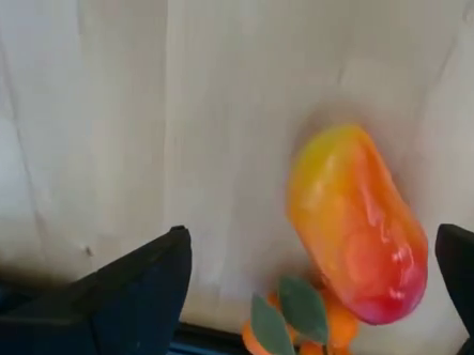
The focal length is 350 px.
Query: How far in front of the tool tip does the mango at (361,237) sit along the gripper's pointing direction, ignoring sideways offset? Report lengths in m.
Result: 0.056 m
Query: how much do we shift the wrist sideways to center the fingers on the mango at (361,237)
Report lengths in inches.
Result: Right 1.3 in
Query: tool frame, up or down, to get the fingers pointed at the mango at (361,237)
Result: Down
